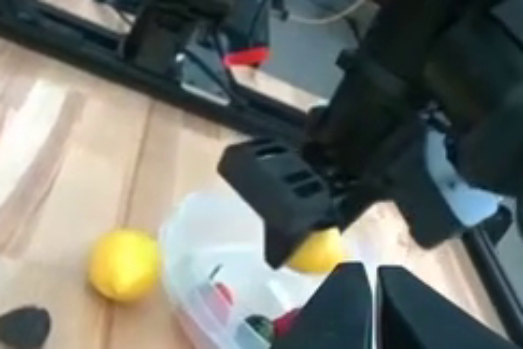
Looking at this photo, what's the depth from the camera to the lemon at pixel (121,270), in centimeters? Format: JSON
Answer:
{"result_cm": 40.3}
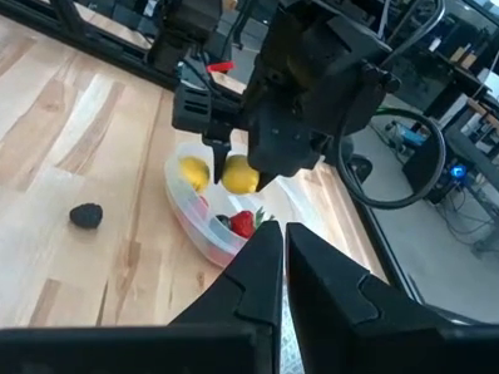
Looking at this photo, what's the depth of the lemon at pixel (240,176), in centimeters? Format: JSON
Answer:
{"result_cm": 43.4}
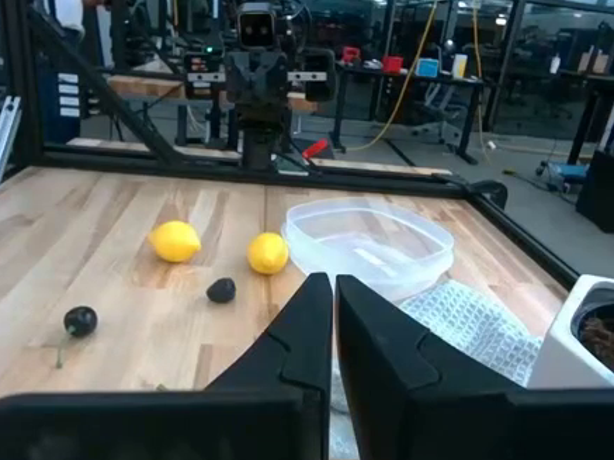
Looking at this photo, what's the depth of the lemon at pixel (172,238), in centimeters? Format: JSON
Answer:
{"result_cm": 47.3}
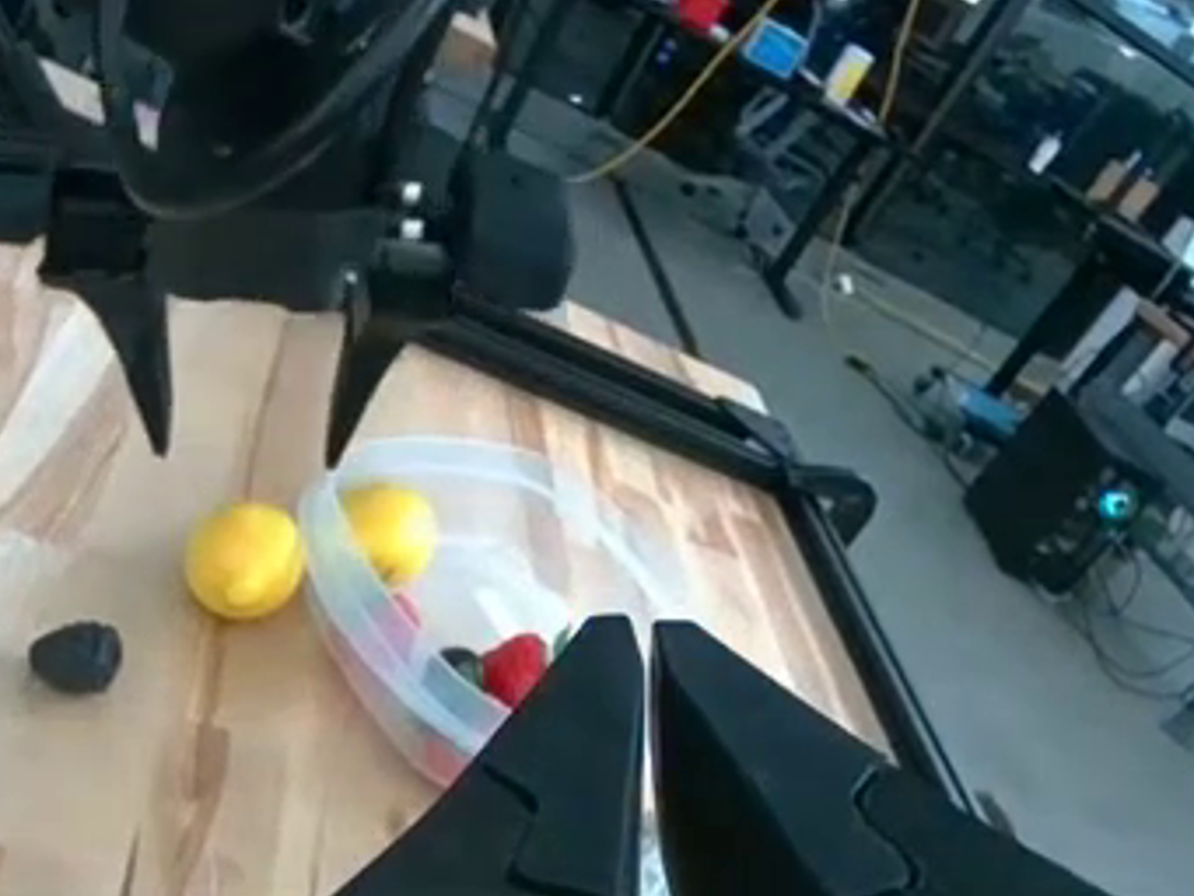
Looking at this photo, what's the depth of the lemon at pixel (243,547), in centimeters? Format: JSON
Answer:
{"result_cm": 40.4}
